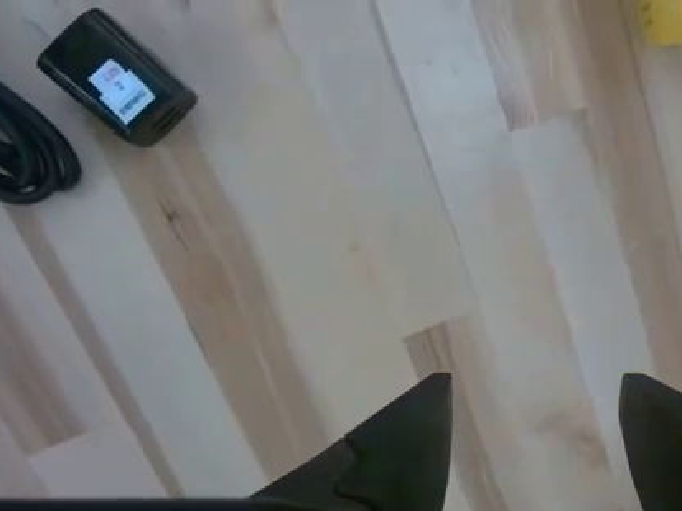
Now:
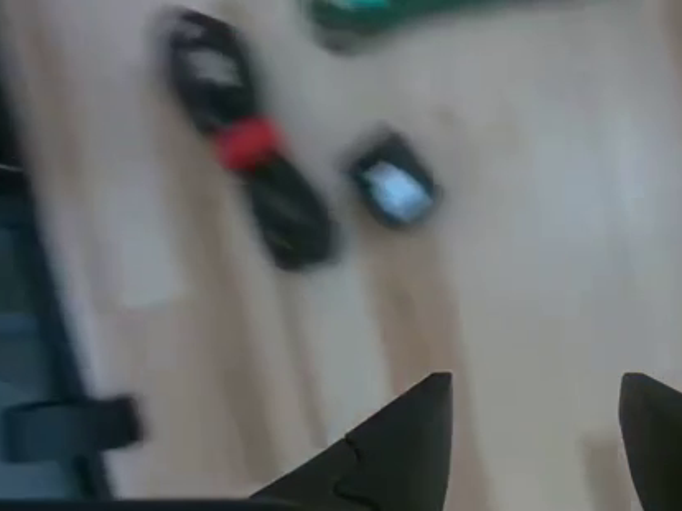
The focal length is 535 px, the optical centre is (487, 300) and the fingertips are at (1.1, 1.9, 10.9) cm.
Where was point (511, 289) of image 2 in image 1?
[296, 190]
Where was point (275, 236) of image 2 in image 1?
out of view
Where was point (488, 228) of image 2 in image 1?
[256, 126]
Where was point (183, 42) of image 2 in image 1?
out of view
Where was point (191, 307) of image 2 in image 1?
out of view
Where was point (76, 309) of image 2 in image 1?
out of view
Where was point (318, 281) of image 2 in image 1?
[66, 209]
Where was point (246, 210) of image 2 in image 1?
out of view
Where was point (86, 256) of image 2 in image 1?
out of view
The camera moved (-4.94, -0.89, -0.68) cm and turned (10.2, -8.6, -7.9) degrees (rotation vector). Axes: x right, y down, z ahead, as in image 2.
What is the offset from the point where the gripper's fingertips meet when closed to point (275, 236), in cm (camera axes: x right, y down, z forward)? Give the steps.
Match in image 1: out of view, so can't triangulate
Depth ≈ 24.6 cm
Right of the camera = (x - centre x) * depth / focal length = (275 - 487) * 24.6 / 535 = -9.7 cm
Down from the camera = (y - centre y) * depth / focal length = (236 - 300) * 24.6 / 535 = -2.9 cm
Offset = (right, down, depth) - fingertips = (-9.7, -2.9, 24.6) - (1.1, 1.9, 10.9) = (-10.8, -4.8, 13.7) cm
Is that point where the fingertips would close? no
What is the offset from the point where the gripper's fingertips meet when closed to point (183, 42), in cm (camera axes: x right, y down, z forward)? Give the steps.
Match in image 1: out of view, so can't triangulate
Depth ≈ 23.8 cm
Right of the camera ≈ -13.7 cm
Down from the camera ≈ -11.7 cm
Offset = (right, down, depth) - fingertips = (-13.7, -11.7, 23.8) - (1.1, 1.9, 10.9) = (-14.8, -13.6, 12.9) cm
Is that point where the fingertips would close? no
